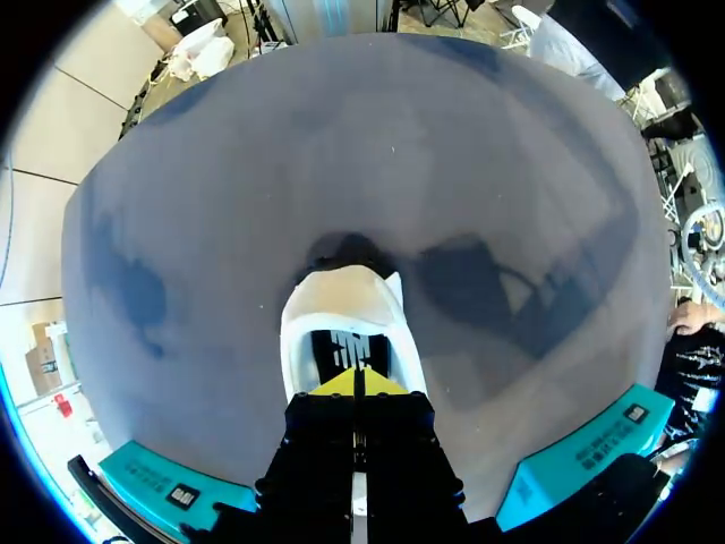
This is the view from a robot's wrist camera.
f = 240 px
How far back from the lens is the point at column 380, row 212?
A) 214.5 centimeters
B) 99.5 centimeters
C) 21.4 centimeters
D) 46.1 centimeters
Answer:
C
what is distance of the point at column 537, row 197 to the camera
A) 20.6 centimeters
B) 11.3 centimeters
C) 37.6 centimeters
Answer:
A
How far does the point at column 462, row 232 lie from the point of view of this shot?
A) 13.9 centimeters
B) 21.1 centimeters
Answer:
B
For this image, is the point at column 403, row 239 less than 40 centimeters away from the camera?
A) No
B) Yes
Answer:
B
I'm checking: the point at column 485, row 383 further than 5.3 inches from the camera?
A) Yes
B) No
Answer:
A
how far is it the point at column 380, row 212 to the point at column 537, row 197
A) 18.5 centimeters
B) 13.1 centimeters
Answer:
A
